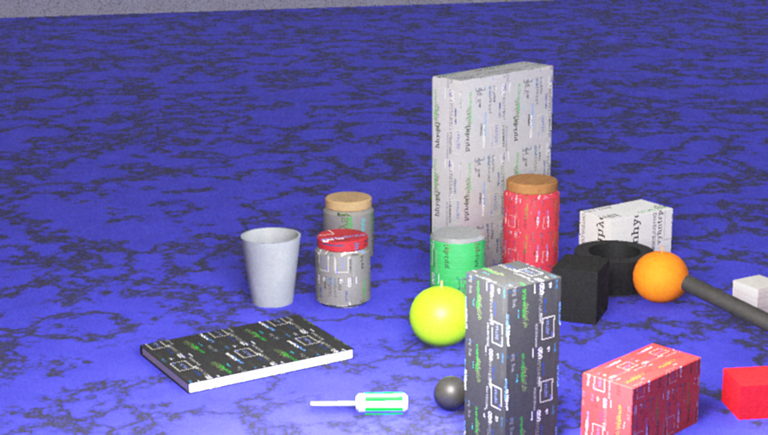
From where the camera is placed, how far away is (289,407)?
160.5 centimetres

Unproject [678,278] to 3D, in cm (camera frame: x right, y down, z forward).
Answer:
(39.9, 8.3, 192.1)

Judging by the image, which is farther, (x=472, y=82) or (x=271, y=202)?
(x=271, y=202)

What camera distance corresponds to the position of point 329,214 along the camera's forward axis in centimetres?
212.6

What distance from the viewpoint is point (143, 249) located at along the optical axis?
221.5 centimetres

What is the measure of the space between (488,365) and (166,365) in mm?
436

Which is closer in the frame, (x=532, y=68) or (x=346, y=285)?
(x=346, y=285)

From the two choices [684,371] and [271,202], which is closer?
[684,371]

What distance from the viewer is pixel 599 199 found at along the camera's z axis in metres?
2.503

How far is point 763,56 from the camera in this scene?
13.388ft

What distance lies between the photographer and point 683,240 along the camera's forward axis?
7.388ft

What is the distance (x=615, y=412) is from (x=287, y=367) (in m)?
0.426

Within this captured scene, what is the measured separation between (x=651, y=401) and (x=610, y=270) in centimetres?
51.1

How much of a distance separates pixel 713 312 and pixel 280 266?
1.929ft

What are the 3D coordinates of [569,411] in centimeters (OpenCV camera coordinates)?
(20.7, 21.8, 158.9)

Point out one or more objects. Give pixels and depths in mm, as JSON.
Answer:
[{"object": "screwdriver", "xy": [372, 403], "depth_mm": 1573}, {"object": "cup", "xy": [271, 265], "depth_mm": 1916}]

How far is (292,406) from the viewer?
5.274ft

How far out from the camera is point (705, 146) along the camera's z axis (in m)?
2.924
